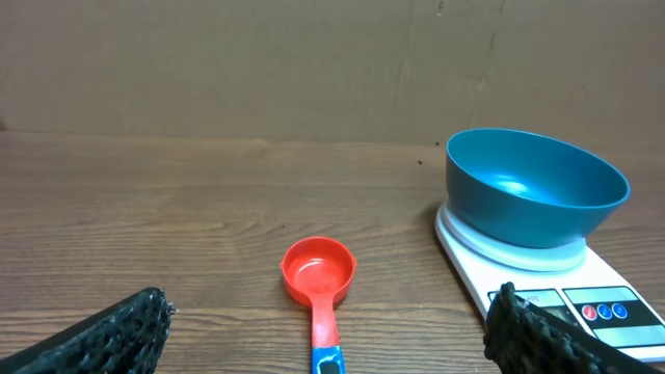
To get the bowl at 536,190 out of the picture by the longest sideways route, do I slide it right or left?
=> Left.
In a sideways sweep starting at the far right edge of the camera view, does the gripper line up with the red button at 589,313 after or before its current spot?
=> Before.
